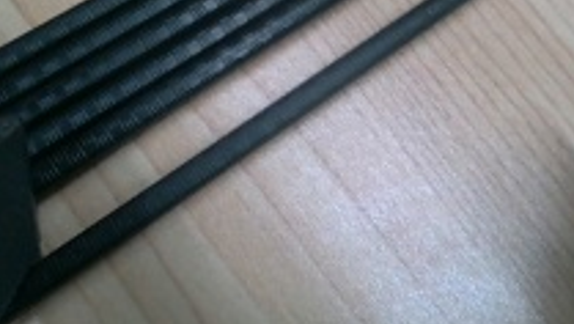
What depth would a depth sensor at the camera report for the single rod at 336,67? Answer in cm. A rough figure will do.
10cm
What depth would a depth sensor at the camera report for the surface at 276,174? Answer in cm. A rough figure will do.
10cm
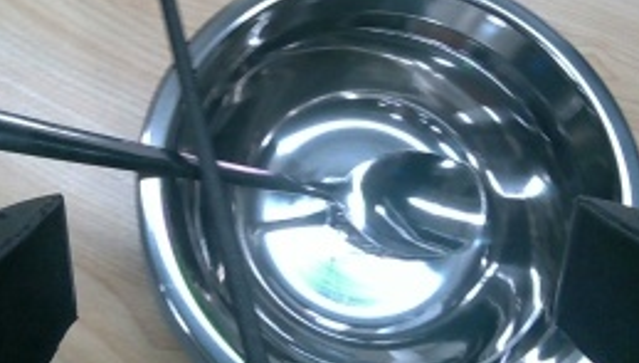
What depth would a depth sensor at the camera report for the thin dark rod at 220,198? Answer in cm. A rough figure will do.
15cm
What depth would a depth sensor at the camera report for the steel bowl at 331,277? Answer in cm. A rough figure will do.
18cm
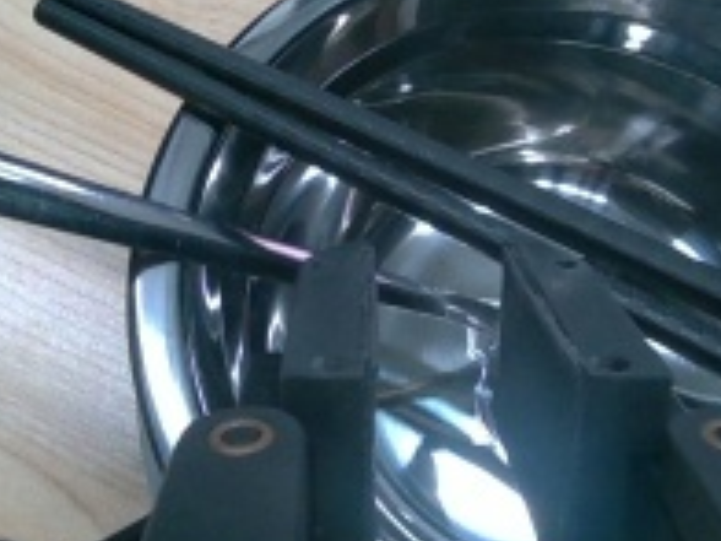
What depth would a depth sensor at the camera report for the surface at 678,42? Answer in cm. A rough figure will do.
14cm
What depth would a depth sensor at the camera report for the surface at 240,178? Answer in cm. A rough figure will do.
10cm
